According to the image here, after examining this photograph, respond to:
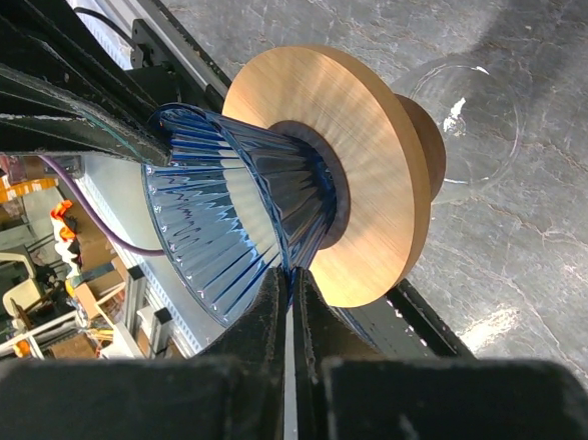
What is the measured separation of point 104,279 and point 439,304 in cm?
323.4

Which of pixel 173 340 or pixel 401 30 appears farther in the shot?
pixel 173 340

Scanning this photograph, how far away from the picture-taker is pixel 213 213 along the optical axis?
0.695 ft

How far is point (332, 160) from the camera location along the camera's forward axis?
17.5 cm

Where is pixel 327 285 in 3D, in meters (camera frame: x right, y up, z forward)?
(0.016, -0.031, 0.203)

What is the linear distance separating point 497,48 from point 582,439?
0.874ft

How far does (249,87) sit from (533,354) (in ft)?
0.872

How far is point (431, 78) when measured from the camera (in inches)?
11.27

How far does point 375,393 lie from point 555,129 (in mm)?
261

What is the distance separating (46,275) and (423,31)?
5.927 metres

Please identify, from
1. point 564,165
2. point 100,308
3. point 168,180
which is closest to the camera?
point 168,180

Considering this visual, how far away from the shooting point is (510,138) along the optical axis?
0.859ft

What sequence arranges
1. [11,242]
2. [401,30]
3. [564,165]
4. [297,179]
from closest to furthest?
[297,179]
[564,165]
[401,30]
[11,242]

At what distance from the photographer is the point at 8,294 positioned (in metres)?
5.052

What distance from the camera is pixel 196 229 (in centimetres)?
20.9

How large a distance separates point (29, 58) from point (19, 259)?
6.226 meters

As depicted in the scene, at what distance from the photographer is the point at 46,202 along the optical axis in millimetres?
4657

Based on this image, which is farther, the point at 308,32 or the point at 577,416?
the point at 308,32

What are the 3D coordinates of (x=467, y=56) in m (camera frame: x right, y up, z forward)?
(0.106, 0.100, 0.264)

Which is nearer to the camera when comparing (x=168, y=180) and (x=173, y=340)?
(x=168, y=180)

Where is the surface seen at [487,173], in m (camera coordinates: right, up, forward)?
(0.126, 0.030, 0.280)

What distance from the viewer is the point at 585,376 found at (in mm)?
278

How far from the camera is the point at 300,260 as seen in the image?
15.1 centimetres
